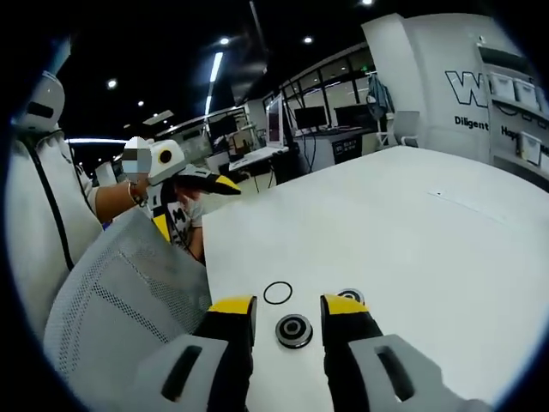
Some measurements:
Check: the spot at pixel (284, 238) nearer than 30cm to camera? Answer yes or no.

no

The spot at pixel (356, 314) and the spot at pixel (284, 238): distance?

They're about 30.1cm apart.

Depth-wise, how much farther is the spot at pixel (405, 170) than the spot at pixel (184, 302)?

Roughly 32.8cm farther from the camera.

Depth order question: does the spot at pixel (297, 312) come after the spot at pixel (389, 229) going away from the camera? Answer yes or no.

no

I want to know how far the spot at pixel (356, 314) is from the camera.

Looks like 7.8cm.

